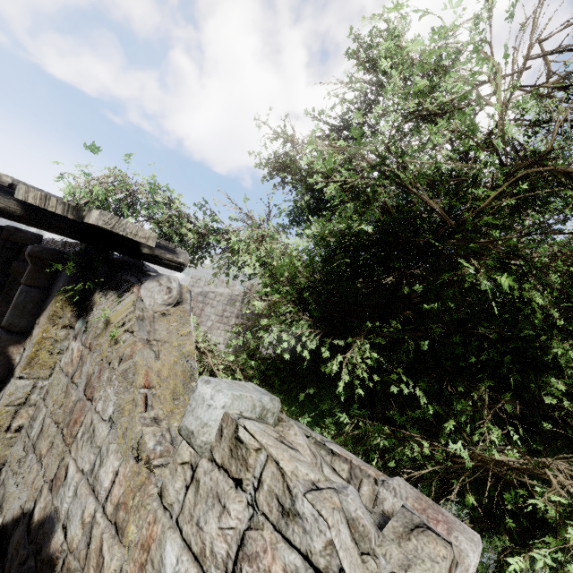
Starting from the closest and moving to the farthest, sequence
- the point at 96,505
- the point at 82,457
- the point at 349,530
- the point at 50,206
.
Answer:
the point at 349,530 → the point at 96,505 → the point at 82,457 → the point at 50,206

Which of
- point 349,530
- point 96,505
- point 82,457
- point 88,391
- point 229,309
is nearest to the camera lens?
point 349,530

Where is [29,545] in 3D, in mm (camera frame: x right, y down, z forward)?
(-2437, 2454, 2713)

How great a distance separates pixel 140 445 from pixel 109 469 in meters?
0.41

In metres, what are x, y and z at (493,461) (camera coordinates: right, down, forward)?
(1.59, 1.34, 2.19)

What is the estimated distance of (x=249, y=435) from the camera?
53.7 inches

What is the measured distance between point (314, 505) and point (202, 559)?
0.64m

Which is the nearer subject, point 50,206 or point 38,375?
point 50,206

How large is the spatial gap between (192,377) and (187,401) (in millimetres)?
279

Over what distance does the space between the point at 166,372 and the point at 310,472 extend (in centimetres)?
206

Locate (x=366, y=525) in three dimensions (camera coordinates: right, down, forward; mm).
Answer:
(328, 977, 1173)

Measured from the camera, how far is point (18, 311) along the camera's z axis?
406 cm

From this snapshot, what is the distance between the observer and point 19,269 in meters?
7.20

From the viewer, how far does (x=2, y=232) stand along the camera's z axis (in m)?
7.11

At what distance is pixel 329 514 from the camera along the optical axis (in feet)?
3.44

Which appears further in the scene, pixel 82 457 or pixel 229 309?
pixel 229 309

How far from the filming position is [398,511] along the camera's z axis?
1.36 metres

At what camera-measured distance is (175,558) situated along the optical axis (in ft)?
4.43

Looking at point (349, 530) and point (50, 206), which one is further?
point (50, 206)

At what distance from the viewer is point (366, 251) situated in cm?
284

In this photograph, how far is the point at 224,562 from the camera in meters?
1.20

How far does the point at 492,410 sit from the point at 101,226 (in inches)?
168

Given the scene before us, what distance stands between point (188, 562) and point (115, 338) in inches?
97.4
